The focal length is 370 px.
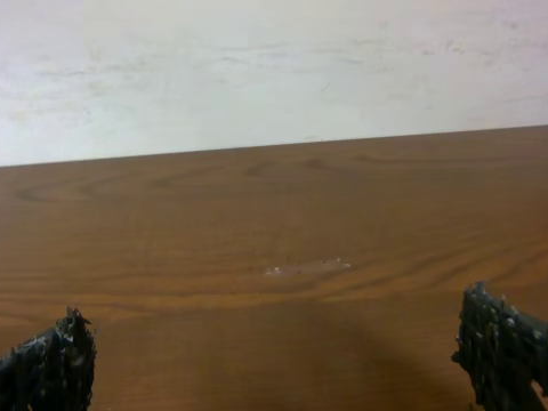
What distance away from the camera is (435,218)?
1.384ft

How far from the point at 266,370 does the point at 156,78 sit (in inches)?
17.56

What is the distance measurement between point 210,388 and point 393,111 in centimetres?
49.9

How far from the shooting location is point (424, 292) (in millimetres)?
328

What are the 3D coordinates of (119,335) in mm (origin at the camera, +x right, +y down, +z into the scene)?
(-128, 107, 300)

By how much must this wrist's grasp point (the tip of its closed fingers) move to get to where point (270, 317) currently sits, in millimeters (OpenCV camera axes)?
(0, 60, 216)

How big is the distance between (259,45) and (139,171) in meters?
0.258

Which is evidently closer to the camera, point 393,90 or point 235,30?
point 235,30

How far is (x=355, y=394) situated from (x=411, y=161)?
378 millimetres

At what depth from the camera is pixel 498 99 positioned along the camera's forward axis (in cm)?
60.1

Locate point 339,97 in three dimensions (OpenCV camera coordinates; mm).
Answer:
(102, -168, 579)

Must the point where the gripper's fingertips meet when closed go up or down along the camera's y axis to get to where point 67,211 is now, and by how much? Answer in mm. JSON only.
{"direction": "up", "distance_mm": 26}

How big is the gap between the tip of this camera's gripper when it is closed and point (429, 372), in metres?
0.220

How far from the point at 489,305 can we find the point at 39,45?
2.041 ft

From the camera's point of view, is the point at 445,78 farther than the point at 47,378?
Yes

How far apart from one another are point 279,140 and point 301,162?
75 millimetres

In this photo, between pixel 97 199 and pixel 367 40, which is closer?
pixel 97 199

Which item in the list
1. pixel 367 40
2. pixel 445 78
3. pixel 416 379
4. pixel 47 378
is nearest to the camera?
pixel 47 378

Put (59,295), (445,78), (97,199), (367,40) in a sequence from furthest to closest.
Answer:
(445,78), (367,40), (97,199), (59,295)

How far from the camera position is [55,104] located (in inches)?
21.66

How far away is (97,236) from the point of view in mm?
418

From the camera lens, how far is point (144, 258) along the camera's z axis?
38.3 cm

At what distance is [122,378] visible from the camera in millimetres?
267

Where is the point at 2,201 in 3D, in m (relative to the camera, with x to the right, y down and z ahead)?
(-0.375, -0.006, 0.496)

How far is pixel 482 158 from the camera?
1.784 ft

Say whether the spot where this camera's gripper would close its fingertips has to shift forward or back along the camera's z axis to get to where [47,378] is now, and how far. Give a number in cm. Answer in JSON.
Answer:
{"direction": "back", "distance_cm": 1.8}

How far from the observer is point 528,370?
7.3 centimetres
